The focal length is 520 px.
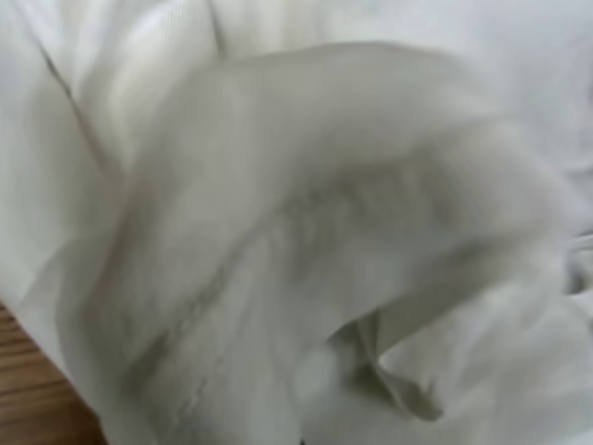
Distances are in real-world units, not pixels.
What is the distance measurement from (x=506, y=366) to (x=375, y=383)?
57 mm

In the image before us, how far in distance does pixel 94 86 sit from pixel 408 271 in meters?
0.111

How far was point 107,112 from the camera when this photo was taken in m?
0.122

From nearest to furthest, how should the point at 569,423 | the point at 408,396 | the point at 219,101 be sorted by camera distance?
the point at 219,101 < the point at 408,396 < the point at 569,423

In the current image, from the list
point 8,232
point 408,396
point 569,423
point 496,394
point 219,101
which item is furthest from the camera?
point 569,423

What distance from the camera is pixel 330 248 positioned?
15.7 cm

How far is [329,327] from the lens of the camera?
0.522 ft

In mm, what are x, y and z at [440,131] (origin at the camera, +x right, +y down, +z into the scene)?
(46, -30, 175)

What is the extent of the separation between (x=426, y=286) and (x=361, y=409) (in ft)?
0.146

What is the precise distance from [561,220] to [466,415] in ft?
0.267

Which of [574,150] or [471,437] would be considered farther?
[574,150]

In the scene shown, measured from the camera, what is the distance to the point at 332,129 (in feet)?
0.507

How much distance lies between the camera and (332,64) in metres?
0.154

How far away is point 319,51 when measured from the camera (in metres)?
0.152

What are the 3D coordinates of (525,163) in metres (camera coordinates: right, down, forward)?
(0.081, -0.021, 0.197)

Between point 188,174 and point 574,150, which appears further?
point 574,150

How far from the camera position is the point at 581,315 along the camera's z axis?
0.220 metres

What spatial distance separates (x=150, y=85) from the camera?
128 millimetres

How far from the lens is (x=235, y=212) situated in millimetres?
138

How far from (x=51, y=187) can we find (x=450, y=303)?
0.431 ft

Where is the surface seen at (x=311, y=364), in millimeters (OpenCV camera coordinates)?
(4, 42, 158)

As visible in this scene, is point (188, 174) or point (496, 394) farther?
point (496, 394)

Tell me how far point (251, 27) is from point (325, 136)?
37 millimetres
